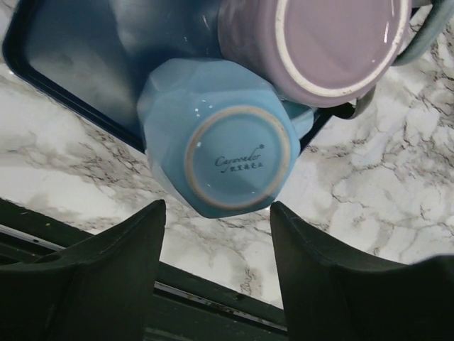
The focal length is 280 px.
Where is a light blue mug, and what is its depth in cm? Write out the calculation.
Position in the image: (221, 135)
Endpoints: (179, 199), (248, 70)
Apparent span = √((248 − 179)² + (199 − 70)²) = 146 px
Real span ≈ 6.5 cm
Depth = focal length × real span / apparent span = 280 × 6.5 / 146 = 12.5 cm
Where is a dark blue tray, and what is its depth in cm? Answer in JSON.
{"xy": [89, 52], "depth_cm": 18.4}
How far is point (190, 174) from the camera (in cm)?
11.5
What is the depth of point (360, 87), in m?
0.146
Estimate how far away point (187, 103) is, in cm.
11.1
